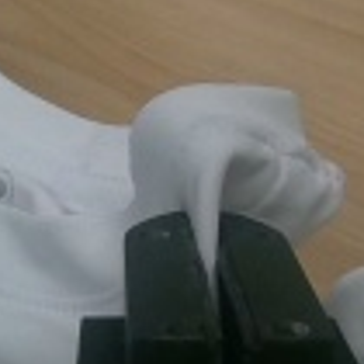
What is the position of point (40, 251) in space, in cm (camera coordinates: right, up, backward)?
(-2.8, -1.4, -14.4)

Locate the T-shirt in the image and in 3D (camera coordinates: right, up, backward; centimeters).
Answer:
(237,164), at (0.7, 0.2, -10.6)

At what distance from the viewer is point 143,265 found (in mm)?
90

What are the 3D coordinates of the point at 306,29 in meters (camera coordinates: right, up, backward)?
(0.041, 0.050, -0.258)

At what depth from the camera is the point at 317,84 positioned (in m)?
0.241

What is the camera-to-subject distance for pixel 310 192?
12.2 centimetres

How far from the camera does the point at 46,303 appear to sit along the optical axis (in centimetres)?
14.3

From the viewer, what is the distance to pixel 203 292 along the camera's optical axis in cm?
8.4

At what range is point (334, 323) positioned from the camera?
83 mm

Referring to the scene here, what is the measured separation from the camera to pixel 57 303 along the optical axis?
142 mm

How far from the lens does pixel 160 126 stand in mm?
114
